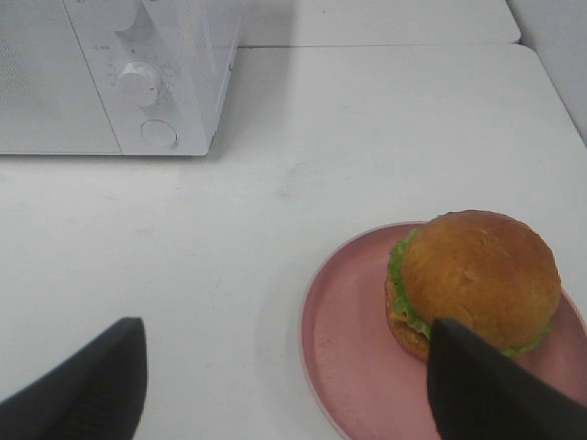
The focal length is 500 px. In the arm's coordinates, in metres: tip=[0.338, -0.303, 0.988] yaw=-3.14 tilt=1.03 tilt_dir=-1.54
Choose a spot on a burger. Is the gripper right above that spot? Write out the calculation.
Burger: pixel (479, 276)
Going straight down, the gripper lands: below the image
Offset right in the image ≈ 0.115 m
Offset up in the image ≈ 0.116 m
Image right, in the arm's axes = (cos(yaw), sin(yaw)) = (cos(-3.14), sin(-3.14)) = (-1.000, -0.002)
Image up, in the arm's axes = (-sin(yaw), cos(yaw)) = (0.002, -1.000)
Move = offset right × image right + offset up × image up = 0.115 × (-1.000, -0.002) + 0.116 × (0.002, -1.000) = (-0.115, -0.116) m
Target = tip + move = (0.338, -0.303) + (-0.115, -0.116) = (0.223, -0.419) m
Length of the move = √((-0.115)² + (-0.116)²) = 0.163 m
Lined up (within 0.02 m)? 0.163 ≥ 0.02, so no
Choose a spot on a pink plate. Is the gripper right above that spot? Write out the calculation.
Pink plate: pixel (354, 372)
Going straight down, the gripper lands: below the image
Offset right in the image ≈ 0.042 m
Offset up in the image ≈ 0.093 m
Image right, in the arm's axes = (cos(yaw), sin(yaw)) = (cos(-3.14), sin(-3.14)) = (-1.000, -0.002)
Image up, in the arm's axes = (-sin(yaw), cos(yaw)) = (0.002, -1.000)
Move = offset right × image right + offset up × image up = 0.042 × (-1.000, -0.002) + 0.093 × (0.002, -1.000) = (-0.042, -0.093) m
Target = tip + move = (0.338, -0.303) + (-0.042, -0.093) = (0.296, -0.396) m
Length of the move = √((-0.042)² + (-0.093)²) = 0.102 m
Lined up (within 0.02 m)? 0.102 ≥ 0.02, so no
